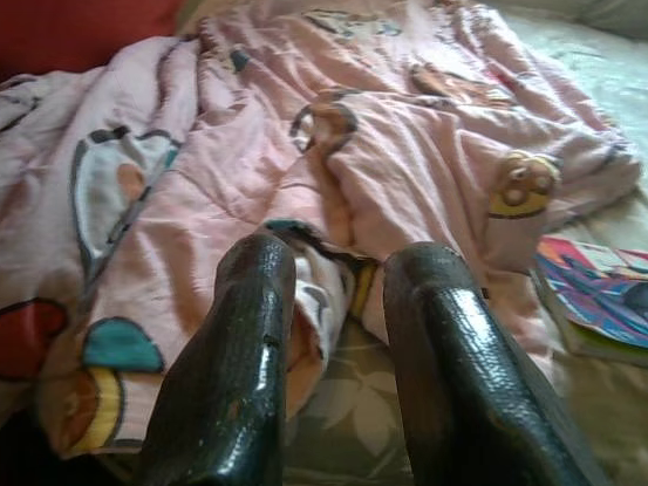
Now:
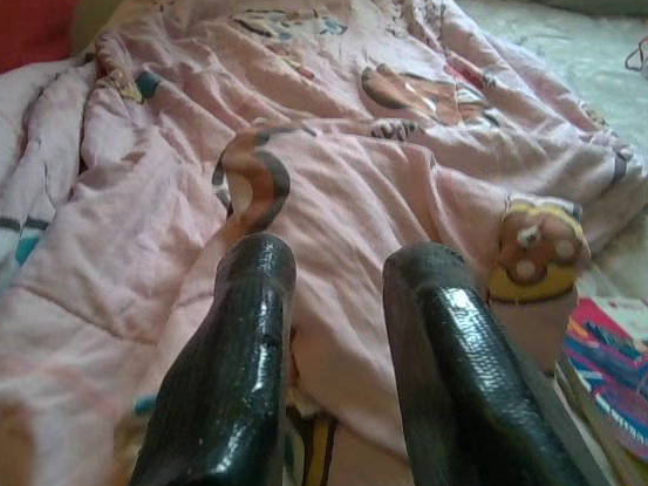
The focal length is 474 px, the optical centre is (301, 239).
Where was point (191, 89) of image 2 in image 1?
[273, 66]
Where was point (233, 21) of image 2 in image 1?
[305, 17]
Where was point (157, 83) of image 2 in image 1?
[247, 60]
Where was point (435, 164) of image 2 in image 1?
[460, 128]
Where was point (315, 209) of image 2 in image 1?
[374, 140]
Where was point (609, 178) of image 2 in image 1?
[601, 160]
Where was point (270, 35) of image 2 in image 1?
[335, 32]
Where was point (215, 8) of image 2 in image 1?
[289, 6]
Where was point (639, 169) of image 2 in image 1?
[628, 156]
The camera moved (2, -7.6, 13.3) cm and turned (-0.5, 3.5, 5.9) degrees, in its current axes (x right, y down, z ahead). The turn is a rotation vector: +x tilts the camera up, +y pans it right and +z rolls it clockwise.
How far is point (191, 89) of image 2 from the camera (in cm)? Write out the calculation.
Same point in image 1: (273, 66)
Lens distortion: small
Corrected for the turn = (273, 66) rotated by (0.5, -3.5, -5.9) degrees = (226, 65)
Disparity in x = 226 - 191 = 35 px
Pixels from centre = 226 - 301 = -75 px
Depth = (focal length · move right - pixels from centre · move ahead) / disparity = (474 · 2 - (-75) · 13.3) / 35 = (948 - (-997.5)) / 35 = 1945.5 / 35 = 55.6 cm
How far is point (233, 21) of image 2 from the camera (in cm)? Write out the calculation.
Same point in image 1: (305, 17)
Lens distortion: small
Corrected for the turn = (305, 17) rotated by (0.5, -3.5, -5.9) degrees = (253, 14)
Disparity in x = 253 - 233 = 20 px
Pixels from centre = 253 - 301 = -48 px
Depth = (focal length · move right - pixels from centre · move ahead) / disparity = (474 · 2 - (-48) · 13.3) / 20 = (948 - (-638.4)) / 20 = 1586.4 / 20 = 79.3 cm
